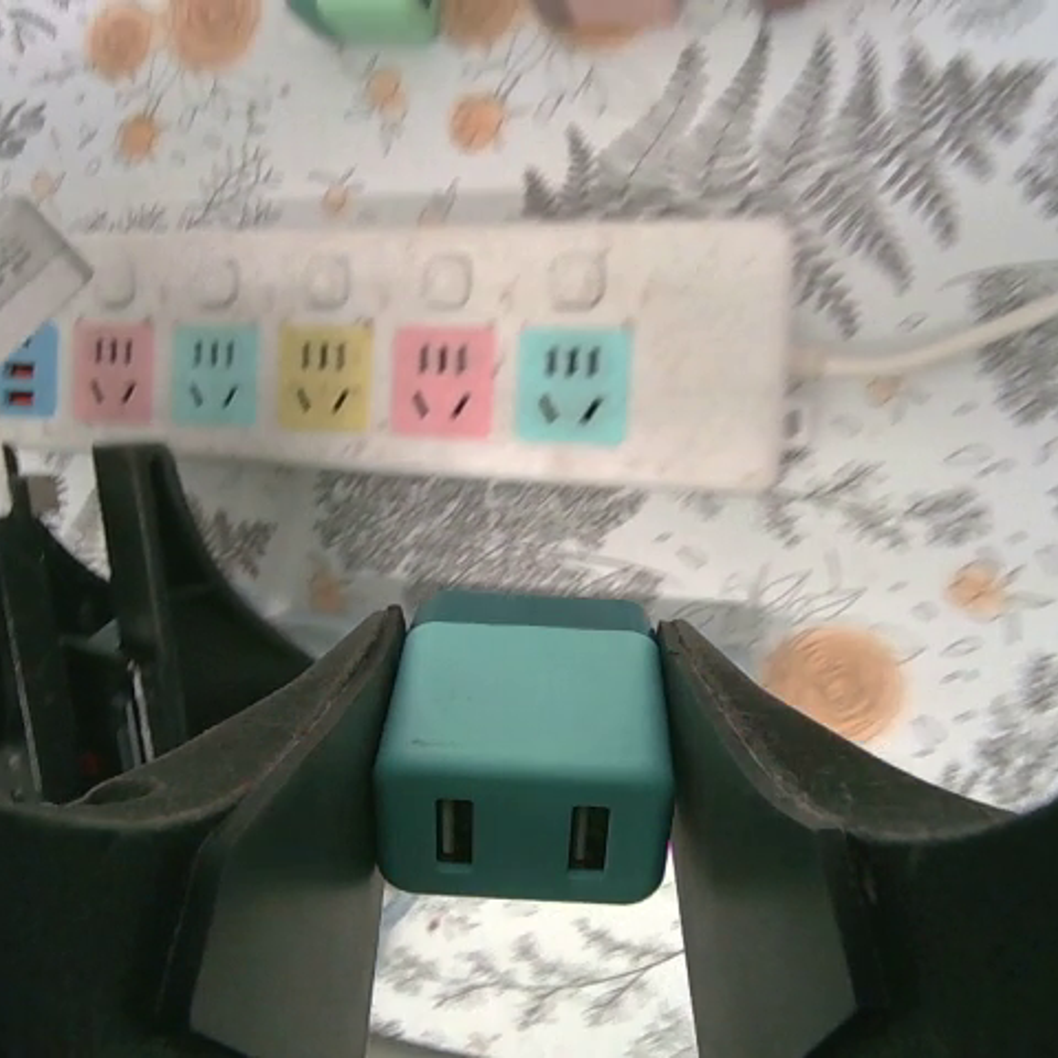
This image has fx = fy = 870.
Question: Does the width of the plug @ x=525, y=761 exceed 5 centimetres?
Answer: Nope.

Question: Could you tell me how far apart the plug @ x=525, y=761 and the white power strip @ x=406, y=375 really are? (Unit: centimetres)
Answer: 18.4 centimetres.

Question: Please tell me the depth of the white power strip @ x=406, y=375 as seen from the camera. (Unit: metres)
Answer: 0.274 metres.

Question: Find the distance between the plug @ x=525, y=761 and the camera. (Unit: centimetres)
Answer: 11.2 centimetres.

